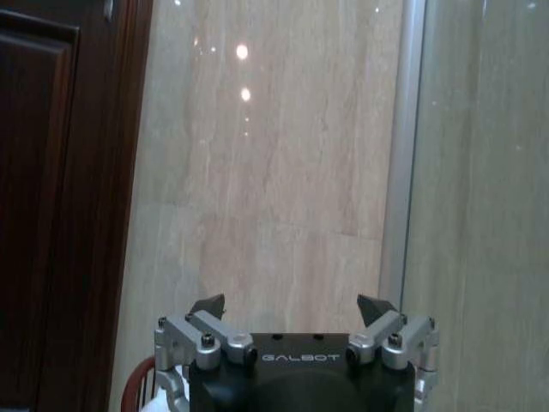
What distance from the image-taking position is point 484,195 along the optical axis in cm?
59.4

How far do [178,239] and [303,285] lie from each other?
249 mm

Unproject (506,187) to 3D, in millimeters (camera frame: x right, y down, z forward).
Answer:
(501, -36, 601)

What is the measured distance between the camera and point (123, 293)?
0.511m

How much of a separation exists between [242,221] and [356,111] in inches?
11.41

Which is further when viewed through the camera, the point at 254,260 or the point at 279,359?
the point at 254,260

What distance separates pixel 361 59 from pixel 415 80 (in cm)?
11.2

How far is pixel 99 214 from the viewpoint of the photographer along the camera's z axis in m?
0.499

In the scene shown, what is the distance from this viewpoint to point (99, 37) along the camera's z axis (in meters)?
0.616

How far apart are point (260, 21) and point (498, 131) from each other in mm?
546

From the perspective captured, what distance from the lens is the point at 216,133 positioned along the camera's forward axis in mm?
539

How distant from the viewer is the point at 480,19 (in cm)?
60.4

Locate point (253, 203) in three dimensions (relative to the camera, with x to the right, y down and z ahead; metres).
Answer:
(-0.048, -0.009, 0.541)

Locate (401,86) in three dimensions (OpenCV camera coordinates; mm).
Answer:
(254, -191, 570)

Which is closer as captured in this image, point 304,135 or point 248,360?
point 248,360

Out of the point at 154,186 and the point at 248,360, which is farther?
the point at 154,186

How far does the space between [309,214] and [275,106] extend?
0.571 feet

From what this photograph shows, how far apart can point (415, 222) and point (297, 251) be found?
0.245m

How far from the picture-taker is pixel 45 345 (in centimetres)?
59.3

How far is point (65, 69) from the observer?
1.995ft

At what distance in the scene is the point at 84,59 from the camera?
61.2cm
